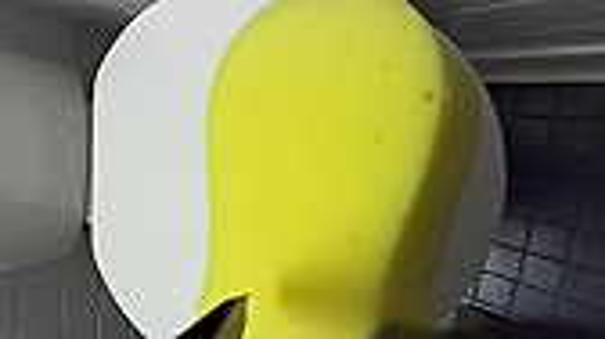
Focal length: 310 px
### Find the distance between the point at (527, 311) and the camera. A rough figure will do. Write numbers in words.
Forty-eight centimetres.

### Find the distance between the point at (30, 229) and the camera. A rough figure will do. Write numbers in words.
Forty-one centimetres.

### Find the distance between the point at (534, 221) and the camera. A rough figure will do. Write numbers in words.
Forty-eight centimetres.

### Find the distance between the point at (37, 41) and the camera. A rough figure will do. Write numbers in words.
Fifty-eight centimetres.

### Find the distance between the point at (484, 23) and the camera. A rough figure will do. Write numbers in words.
Thirty-six centimetres.

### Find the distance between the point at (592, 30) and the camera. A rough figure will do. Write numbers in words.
Thirty-three centimetres.

